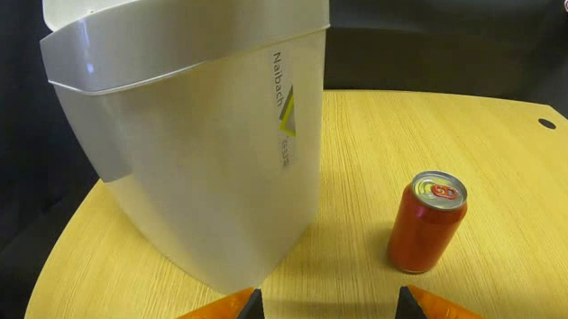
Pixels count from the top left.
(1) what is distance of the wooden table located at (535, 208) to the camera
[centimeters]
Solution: It's roughly 28.8 cm from the lens.
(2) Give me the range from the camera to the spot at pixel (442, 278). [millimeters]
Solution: I'd say 237 mm.
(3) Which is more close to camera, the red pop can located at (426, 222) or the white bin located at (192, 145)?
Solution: It's the white bin.
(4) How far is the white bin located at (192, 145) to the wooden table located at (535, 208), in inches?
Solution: Best guess: 17.0 in.
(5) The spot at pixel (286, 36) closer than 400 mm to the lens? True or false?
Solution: true
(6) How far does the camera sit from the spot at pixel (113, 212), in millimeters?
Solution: Estimated at 363 mm.
